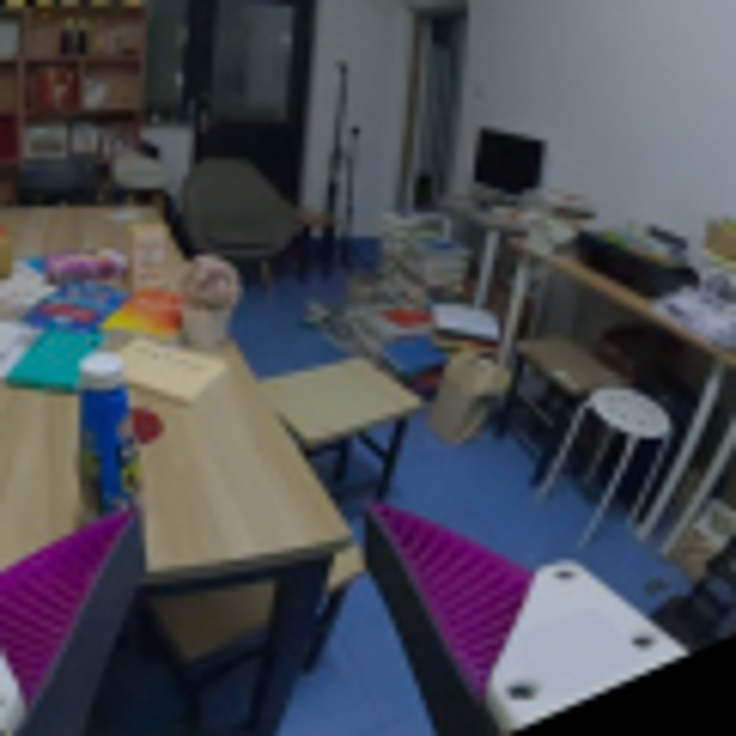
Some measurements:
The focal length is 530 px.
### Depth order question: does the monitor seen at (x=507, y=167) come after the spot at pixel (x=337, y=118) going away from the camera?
Nope.

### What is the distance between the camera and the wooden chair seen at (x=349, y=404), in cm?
146 centimetres.

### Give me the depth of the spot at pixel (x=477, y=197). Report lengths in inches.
122 inches.

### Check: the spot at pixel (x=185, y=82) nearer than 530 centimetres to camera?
Yep.

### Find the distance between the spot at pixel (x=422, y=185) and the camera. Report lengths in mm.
4436 millimetres.

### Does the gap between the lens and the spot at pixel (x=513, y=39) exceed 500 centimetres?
Nope.

